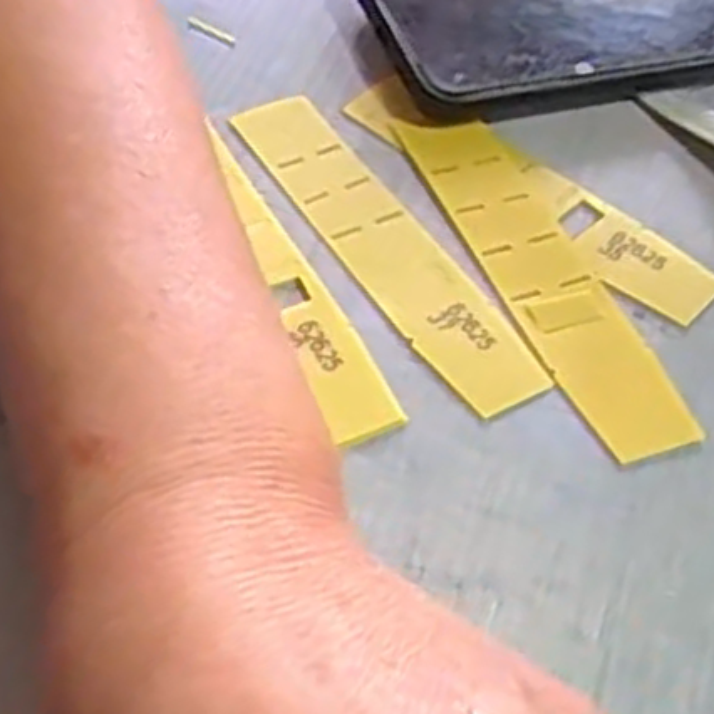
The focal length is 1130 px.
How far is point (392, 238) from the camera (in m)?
0.302
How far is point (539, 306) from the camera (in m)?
0.295
